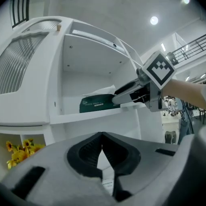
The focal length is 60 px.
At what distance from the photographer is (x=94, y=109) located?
0.21 meters

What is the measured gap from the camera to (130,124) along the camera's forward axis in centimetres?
53.6

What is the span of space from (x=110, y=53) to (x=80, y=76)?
24.7 centimetres

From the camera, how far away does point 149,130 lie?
20.26 inches

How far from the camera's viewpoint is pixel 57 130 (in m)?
0.13

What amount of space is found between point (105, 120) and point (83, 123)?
15.2cm

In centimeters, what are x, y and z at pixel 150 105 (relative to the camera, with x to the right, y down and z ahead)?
(14.5, 0.7, 16.0)

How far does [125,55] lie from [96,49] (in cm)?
18.9

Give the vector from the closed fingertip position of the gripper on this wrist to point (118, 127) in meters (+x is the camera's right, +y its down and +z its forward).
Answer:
(0.115, 0.143, 0.345)

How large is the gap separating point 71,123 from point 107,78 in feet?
1.46

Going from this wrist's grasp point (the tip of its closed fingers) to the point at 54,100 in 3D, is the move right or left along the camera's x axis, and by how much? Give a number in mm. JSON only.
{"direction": "left", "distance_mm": 137}

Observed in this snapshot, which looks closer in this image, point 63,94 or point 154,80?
point 154,80

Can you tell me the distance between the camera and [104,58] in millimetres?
316

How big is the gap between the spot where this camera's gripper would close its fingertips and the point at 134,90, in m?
0.12

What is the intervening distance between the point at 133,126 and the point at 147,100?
490 millimetres

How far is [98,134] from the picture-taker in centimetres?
9.6

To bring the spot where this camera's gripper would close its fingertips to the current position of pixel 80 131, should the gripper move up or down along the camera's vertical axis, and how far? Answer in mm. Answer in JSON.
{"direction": "down", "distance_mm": 111}

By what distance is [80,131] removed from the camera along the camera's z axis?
31.8 cm

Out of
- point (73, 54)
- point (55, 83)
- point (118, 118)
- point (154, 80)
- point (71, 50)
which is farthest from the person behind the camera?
point (118, 118)

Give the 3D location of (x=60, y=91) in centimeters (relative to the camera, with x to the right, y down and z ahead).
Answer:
(-21.3, -5.6, 26.9)

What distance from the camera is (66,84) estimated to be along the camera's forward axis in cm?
33.4

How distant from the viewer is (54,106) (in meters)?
0.13

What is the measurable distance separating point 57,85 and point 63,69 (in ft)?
0.76

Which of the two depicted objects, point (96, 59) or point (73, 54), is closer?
point (73, 54)

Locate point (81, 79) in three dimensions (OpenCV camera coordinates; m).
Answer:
(-0.148, -0.161, 0.391)

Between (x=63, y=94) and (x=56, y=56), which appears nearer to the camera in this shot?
(x=56, y=56)

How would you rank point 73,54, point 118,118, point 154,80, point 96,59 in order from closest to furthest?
point 154,80, point 73,54, point 96,59, point 118,118
